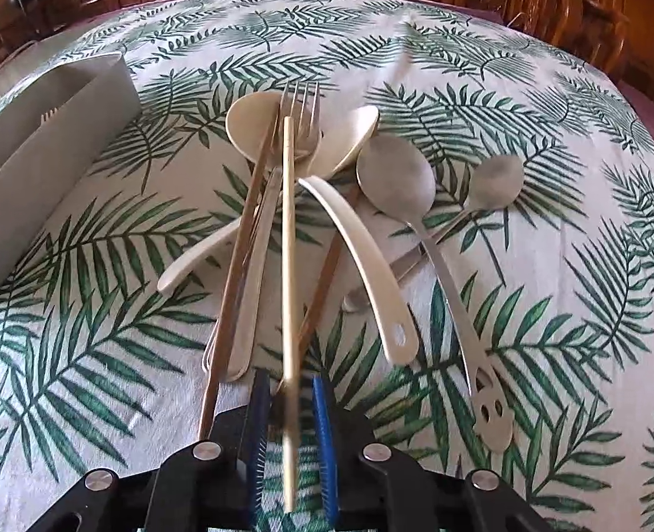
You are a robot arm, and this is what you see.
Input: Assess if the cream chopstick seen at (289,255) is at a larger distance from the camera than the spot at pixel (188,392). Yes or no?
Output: yes
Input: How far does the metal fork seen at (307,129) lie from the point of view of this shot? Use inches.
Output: 7.7 inches
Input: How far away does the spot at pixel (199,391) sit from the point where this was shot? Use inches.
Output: 4.9 inches
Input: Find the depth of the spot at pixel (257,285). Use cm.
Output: 14.9 centimeters
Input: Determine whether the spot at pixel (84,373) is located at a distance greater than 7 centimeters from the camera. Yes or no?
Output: yes
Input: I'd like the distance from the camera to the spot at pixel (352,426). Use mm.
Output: 91 millimeters
